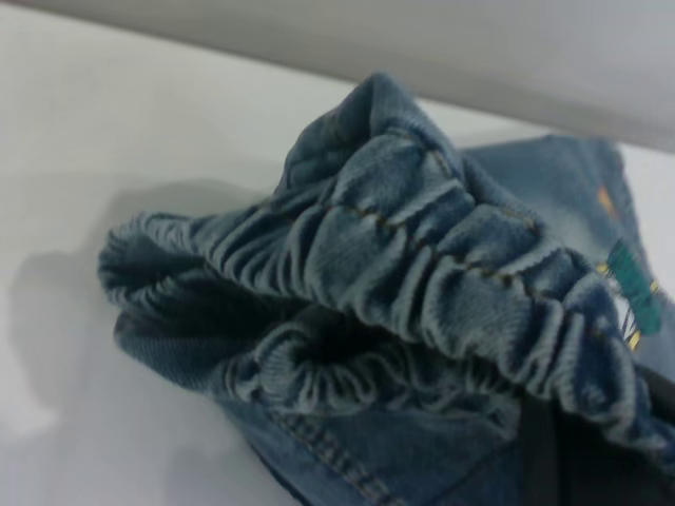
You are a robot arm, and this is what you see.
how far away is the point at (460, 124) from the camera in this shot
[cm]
43.5 cm
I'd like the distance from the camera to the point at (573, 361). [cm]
11.4 cm
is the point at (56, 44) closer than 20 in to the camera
Yes
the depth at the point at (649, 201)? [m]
0.591 m
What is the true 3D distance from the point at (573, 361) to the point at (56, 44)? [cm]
23.6 cm
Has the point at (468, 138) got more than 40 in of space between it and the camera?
No
